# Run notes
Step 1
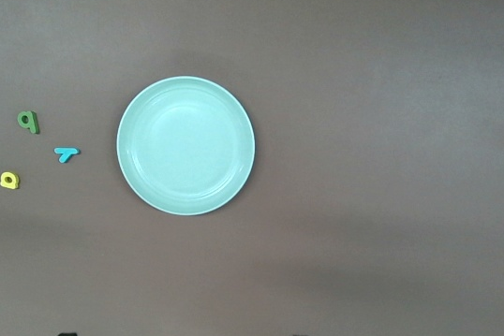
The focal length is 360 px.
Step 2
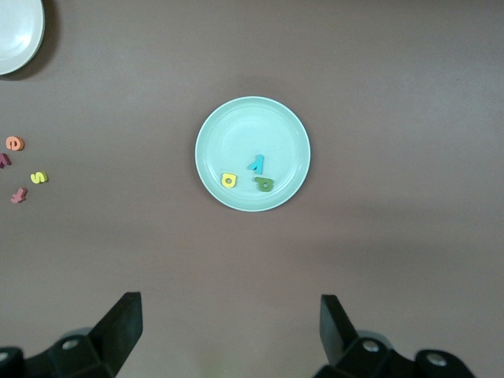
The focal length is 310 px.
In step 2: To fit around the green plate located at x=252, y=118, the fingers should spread 200 mm.
